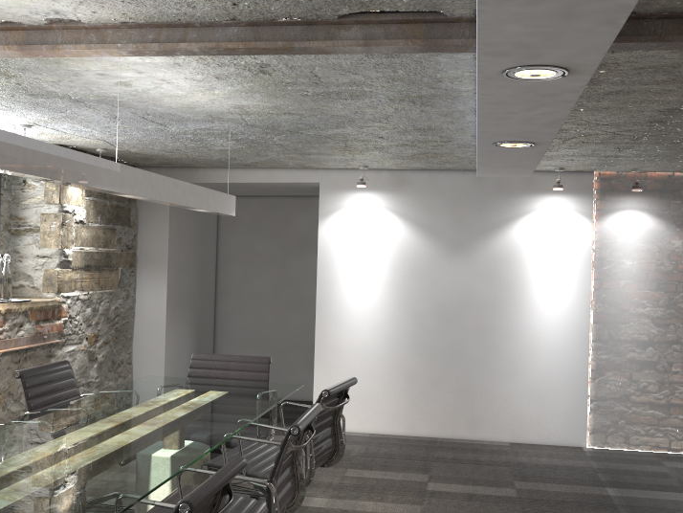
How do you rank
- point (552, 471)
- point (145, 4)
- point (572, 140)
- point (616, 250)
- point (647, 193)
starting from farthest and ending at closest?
1. point (552, 471)
2. point (616, 250)
3. point (572, 140)
4. point (647, 193)
5. point (145, 4)

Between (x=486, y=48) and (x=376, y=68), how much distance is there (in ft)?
3.09

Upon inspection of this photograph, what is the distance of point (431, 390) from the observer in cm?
683

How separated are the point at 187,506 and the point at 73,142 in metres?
4.32

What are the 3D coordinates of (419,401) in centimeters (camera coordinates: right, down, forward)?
(63, 117, 684)

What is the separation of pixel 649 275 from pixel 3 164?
327cm

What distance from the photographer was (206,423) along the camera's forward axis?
137 inches

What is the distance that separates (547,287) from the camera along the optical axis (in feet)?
22.0

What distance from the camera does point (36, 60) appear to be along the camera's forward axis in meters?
3.35

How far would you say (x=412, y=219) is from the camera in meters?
6.86

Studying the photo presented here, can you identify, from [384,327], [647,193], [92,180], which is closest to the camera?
[92,180]

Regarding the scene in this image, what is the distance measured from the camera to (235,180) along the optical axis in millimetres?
7101

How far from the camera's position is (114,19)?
8.92 feet

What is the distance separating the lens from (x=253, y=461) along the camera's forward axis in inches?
155

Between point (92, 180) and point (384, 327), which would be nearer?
point (92, 180)

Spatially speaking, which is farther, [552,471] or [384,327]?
[384,327]

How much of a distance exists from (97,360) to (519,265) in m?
3.38

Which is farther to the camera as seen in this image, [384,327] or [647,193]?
[384,327]

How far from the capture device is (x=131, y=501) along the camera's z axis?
2.35m

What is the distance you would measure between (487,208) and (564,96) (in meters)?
3.73

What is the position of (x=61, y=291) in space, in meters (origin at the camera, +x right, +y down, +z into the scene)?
(-1.97, 0.25, 5.94)

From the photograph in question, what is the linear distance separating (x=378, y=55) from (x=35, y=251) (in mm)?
3672

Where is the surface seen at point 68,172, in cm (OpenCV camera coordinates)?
(-90, -28, 280)
